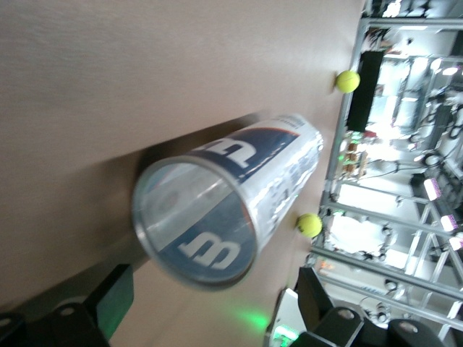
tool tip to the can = 5.2 cm
